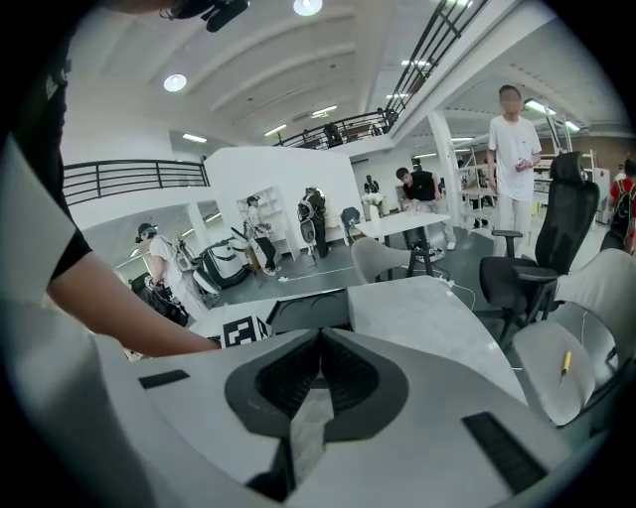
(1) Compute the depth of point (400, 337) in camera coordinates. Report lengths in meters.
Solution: Around 0.318 m.
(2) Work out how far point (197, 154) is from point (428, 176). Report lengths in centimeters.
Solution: That's roughly 764.9 cm.
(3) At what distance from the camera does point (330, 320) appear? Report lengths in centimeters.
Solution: Depth: 36.2 cm.
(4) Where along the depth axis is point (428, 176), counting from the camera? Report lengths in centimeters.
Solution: Estimated at 181.0 cm.
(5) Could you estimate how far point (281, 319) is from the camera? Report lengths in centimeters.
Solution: Close to 42.4 cm.
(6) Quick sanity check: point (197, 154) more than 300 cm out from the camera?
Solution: yes
